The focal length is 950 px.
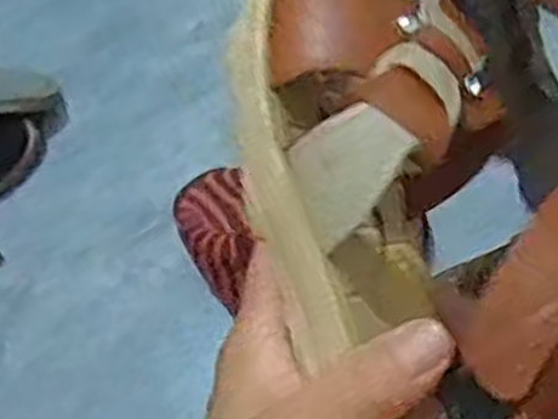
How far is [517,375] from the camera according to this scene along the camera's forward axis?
0.25 metres

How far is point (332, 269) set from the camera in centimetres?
28.0

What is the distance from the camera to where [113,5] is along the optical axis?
3.286ft

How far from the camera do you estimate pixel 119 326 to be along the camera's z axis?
86.1 centimetres

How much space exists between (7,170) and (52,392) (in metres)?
0.22

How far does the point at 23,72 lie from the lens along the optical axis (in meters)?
0.97

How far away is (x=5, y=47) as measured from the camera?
988 millimetres

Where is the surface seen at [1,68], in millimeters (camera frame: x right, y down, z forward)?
(-261, -133, 976)

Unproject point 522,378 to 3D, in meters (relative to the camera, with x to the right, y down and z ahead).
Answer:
(0.067, 0.046, 0.251)

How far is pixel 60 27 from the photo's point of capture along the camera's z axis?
998 mm

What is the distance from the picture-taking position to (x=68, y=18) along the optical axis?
3.284ft

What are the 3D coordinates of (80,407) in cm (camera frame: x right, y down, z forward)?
(-16.6, 16.9, 83.4)

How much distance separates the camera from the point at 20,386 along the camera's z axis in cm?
84.4
